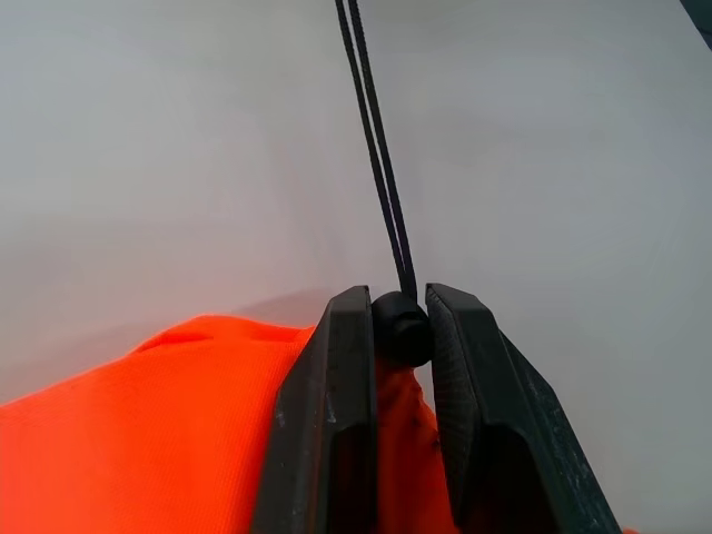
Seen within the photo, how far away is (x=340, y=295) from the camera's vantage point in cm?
9.5

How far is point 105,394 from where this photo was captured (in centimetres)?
8.1

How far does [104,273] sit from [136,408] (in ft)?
0.13

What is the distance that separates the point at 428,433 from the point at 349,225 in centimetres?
5.7

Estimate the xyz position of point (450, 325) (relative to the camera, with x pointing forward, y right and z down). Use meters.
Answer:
(0.080, 0.017, 0.010)

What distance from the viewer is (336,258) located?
0.379 feet

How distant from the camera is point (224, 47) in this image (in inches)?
5.33

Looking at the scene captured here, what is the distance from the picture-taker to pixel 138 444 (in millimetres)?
74

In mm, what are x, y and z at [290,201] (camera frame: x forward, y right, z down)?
(120, -18, -18)

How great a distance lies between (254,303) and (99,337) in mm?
34

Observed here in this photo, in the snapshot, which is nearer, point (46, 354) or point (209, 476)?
point (209, 476)

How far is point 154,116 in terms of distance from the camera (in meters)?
0.12

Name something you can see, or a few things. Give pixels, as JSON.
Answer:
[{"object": "black cord stopper", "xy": [398, 329]}]

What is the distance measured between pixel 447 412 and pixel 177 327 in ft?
0.20

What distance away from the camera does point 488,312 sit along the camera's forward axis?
7.9 cm

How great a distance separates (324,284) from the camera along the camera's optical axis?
0.368 feet

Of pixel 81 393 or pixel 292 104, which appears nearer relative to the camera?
pixel 81 393
